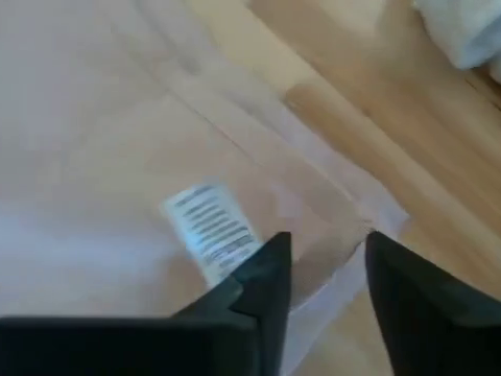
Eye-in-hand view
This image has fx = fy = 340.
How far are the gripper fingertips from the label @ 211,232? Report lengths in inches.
2 inches
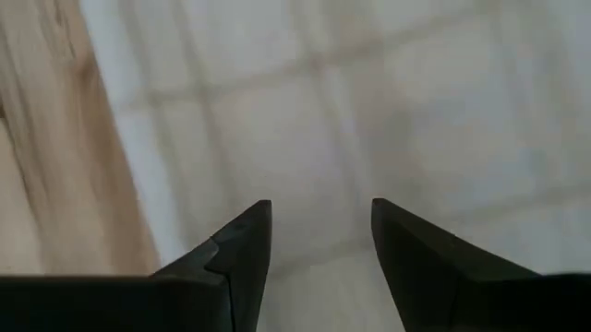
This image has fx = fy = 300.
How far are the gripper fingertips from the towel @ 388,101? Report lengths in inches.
2 inches
